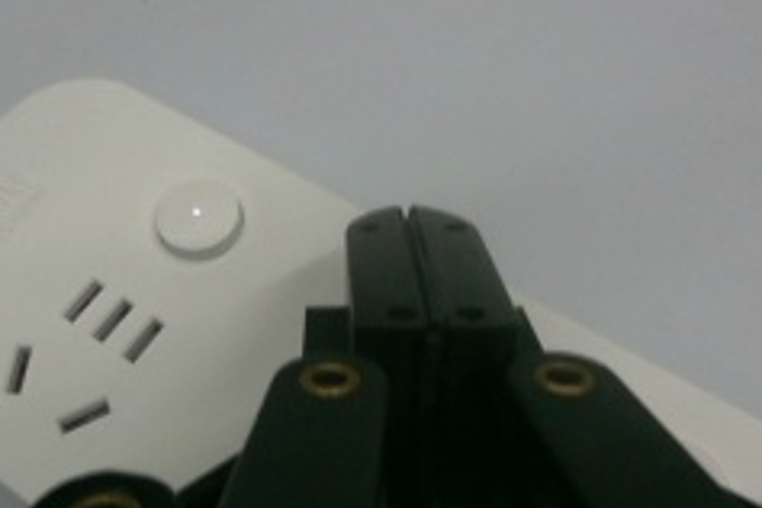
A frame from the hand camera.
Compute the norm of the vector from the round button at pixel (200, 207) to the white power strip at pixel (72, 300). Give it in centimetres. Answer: Somewhere around 2.5cm.
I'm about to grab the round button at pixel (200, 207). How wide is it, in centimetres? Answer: That'd be about 1.4cm.
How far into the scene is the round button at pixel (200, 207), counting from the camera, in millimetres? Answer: It's about 116mm away.
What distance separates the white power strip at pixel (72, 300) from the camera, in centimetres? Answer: It's about 11.1cm away.
